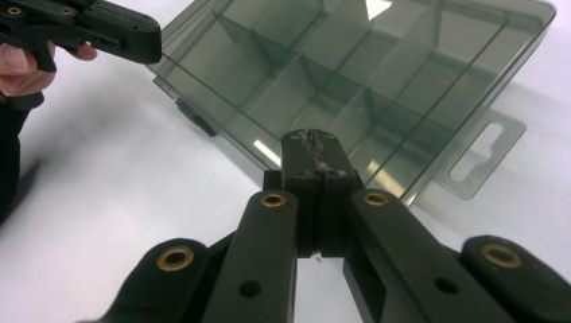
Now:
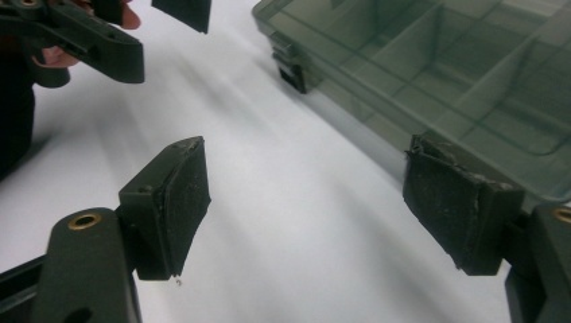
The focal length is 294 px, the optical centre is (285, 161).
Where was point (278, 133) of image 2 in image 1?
[196, 177]
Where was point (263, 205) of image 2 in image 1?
hidden
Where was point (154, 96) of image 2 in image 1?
[91, 148]
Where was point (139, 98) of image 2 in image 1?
[78, 152]
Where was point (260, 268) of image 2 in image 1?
hidden
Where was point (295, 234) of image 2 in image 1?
hidden
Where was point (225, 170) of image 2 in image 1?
[156, 217]
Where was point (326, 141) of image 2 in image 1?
[235, 181]
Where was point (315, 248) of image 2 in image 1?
hidden
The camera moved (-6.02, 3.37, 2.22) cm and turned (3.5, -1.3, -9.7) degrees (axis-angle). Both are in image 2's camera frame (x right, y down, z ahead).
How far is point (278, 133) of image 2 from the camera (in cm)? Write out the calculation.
Match in image 1: (196, 177)
Lens distortion: small
Without the rotation = (196, 177) rotated by (-3.5, 1.3, 9.7) degrees = (200, 180)
Disparity in x = 200 − 278 = -78 px
Pixels from centre = 200 − 285 = -85 px
Depth = (focal length × move right − pixels from centre × move ahead) / disparity = (294 × (-6.02) − (-85) × 2.22) / (-78) = (-1769.88 − (-188.7)) / (-78) = -1581.18 / (-78) = 20.3 cm
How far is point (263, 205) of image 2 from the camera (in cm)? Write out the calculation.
Match in image 1: hidden, so can't triangulate
Depth by eye ≈ 18.1 cm
